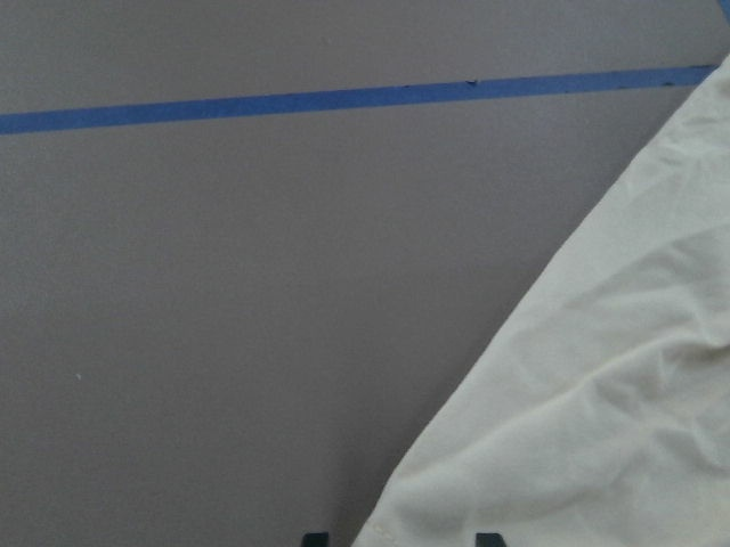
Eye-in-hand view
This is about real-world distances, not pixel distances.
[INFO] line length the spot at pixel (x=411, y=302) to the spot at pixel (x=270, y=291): 0.050m
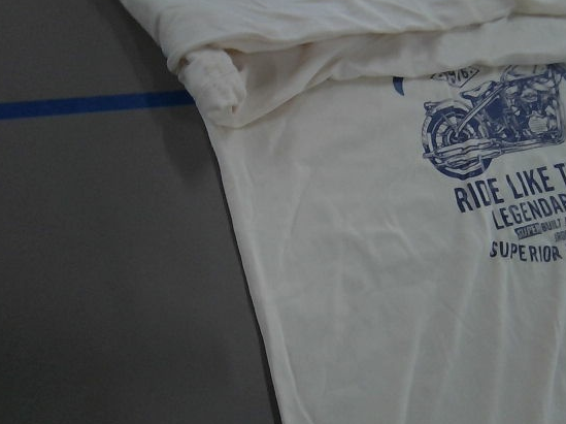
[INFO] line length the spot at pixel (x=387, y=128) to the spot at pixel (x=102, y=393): 0.211m
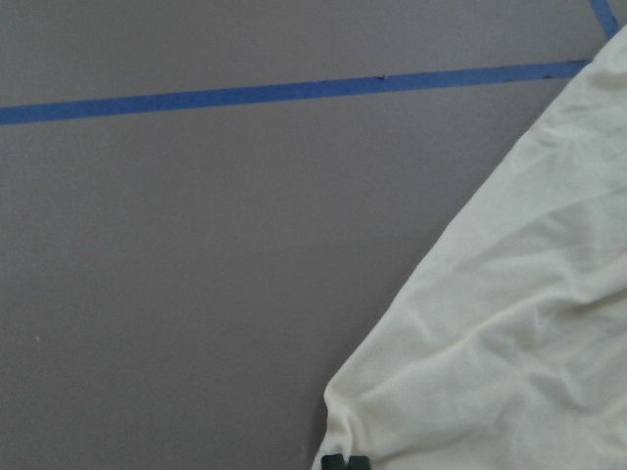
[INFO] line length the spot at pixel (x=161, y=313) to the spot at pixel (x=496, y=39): 0.218m
